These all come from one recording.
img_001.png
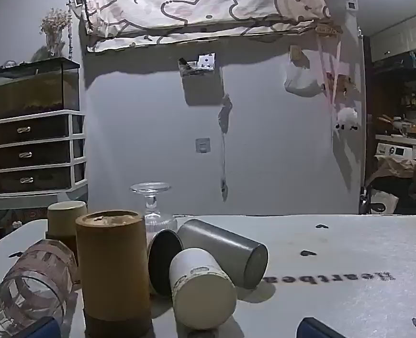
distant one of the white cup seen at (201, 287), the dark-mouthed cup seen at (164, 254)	the dark-mouthed cup
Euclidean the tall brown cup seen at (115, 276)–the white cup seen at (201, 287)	9 cm
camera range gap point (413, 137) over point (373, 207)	134 cm
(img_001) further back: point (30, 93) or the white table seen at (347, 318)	point (30, 93)
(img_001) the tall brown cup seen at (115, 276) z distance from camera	31 cm
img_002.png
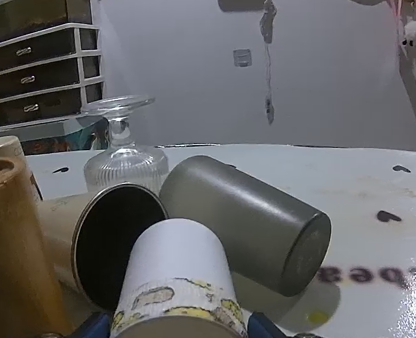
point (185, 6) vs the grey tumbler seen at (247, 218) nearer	the grey tumbler seen at (247, 218)
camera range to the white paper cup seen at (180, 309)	13 cm
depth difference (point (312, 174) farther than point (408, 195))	7 cm
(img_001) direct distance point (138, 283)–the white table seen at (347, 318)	24 cm
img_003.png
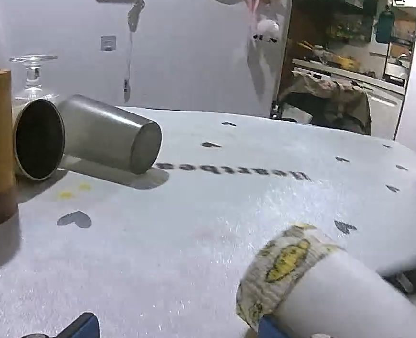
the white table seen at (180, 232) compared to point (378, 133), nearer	the white table seen at (180, 232)
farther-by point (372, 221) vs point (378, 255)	7 cm
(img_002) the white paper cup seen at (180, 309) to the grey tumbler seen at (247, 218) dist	10 cm
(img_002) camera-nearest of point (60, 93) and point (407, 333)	point (407, 333)
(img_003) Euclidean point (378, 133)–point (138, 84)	172 cm
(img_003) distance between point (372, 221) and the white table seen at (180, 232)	22 cm
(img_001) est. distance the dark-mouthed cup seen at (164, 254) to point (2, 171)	102 cm
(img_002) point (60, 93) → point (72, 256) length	94 cm
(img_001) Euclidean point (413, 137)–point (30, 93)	289 cm
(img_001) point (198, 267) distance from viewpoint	36 cm
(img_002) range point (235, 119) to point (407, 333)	105 cm
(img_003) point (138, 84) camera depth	131 cm
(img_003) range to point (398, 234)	35 cm
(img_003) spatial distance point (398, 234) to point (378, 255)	7 cm
